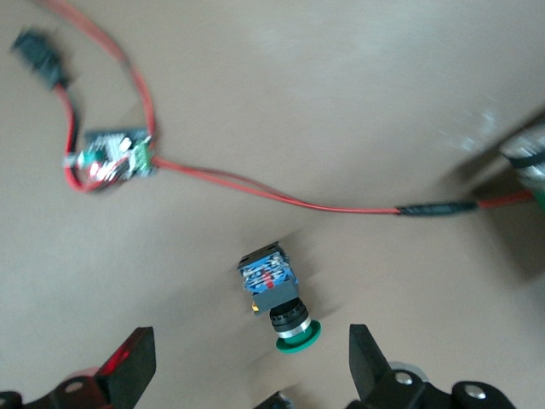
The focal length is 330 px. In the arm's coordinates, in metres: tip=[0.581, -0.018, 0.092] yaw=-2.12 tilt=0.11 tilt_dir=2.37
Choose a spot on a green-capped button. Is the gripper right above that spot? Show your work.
Green-capped button: pixel (277, 294)
Going straight down, the gripper lands at: (263, 273)
Offset right in the image ≈ 0.010 m
Offset up in the image ≈ -0.016 m
Image right, in the arm's axes = (cos(yaw), sin(yaw)) = (cos(-2.12), sin(-2.12)) = (-0.522, -0.853)
Image up, in the arm's axes = (-sin(yaw), cos(yaw)) = (0.853, -0.522)
Move = offset right · image right + offset up · image up = 0.010 · (-0.522, -0.853) + (-0.016) · (0.853, -0.522) = (-0.019, 0.000) m
Goal = tip + move = (0.581, -0.018) + (-0.019, 0.000) = (0.562, -0.018) m
Length of the move = √((-0.019)² + 0.000²) = 0.019 m
Lined up (within 0.02 m)? 0.019 < 0.02, so yes
